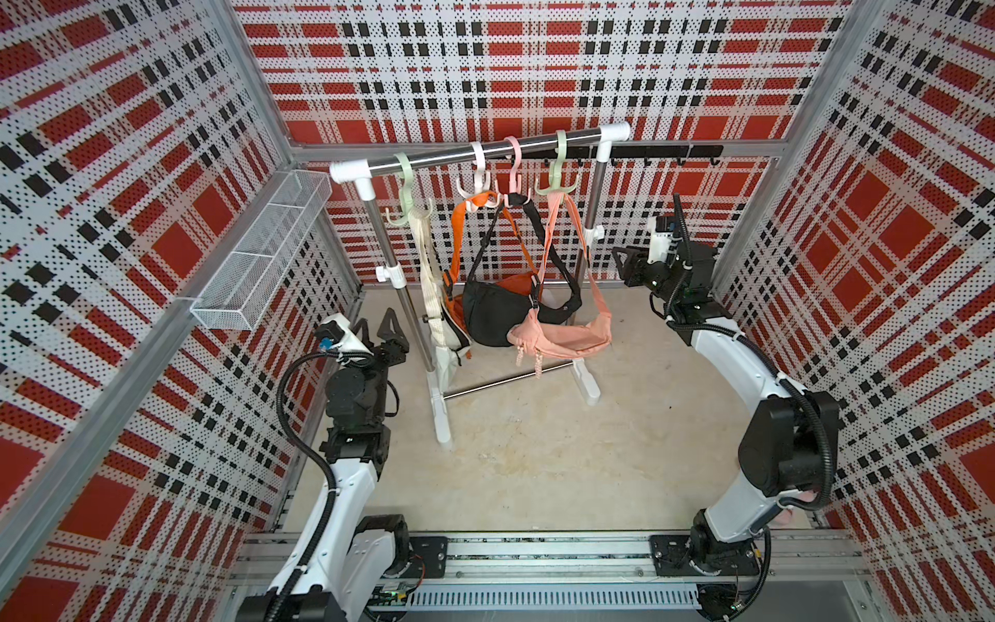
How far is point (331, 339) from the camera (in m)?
0.596
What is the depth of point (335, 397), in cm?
54.4
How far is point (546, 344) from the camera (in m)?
0.805
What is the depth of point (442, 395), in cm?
94.2
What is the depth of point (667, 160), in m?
0.958
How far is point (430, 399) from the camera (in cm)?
93.7
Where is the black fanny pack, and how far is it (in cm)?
(491, 313), 83.4 cm
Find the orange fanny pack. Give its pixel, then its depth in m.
(455, 300), 0.834 m
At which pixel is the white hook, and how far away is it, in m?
(482, 180), 0.646 m
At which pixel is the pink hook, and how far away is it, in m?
(515, 186), 0.650 m
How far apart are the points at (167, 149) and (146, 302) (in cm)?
25.4
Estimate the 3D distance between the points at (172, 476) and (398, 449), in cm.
40.3
